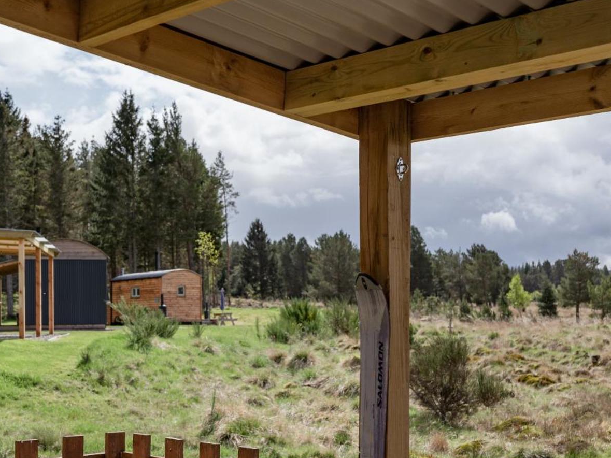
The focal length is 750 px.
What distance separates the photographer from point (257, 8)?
103 inches

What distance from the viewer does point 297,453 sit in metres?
8.09

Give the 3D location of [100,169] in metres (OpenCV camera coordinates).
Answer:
(-9.29, -2.69, 33.64)

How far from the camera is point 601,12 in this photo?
246 centimetres

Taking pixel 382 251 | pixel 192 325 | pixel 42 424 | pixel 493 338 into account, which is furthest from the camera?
pixel 192 325

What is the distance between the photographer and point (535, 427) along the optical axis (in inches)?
374

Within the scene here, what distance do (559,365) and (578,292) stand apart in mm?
13280

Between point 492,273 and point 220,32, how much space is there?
36.4m

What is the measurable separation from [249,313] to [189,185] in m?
6.48

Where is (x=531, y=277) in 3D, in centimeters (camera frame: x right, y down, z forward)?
(1445, 319, 4969)

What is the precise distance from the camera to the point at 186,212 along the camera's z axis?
34403 mm

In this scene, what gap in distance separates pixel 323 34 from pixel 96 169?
3699 cm

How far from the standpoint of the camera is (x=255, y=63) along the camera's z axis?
123 inches

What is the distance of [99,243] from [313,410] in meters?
25.5

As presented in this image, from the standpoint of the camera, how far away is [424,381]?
10220mm

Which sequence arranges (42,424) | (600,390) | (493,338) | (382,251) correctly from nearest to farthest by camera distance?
(382,251)
(42,424)
(600,390)
(493,338)

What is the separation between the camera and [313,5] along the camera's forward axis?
2.62 metres

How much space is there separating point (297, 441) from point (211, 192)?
27.3m

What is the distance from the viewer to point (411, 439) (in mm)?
9545

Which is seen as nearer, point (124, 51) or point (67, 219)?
point (124, 51)

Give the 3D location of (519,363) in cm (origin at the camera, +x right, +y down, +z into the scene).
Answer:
(384, 243, 1386)

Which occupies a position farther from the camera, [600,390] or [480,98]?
[600,390]

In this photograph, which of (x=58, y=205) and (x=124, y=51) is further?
(x=58, y=205)
